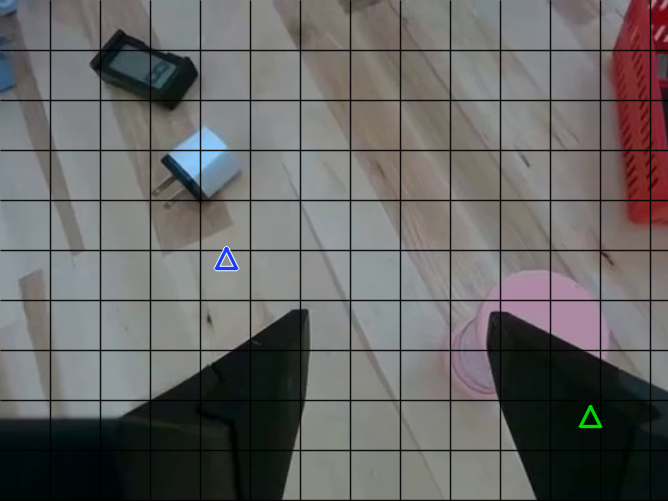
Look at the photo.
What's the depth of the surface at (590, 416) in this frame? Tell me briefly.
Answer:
The surface at (590, 416) sits about 2.5 inches away.
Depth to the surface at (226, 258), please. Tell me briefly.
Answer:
About 10.9 inches from the camera.
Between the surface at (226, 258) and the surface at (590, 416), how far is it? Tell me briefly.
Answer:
approx 9.3 inches
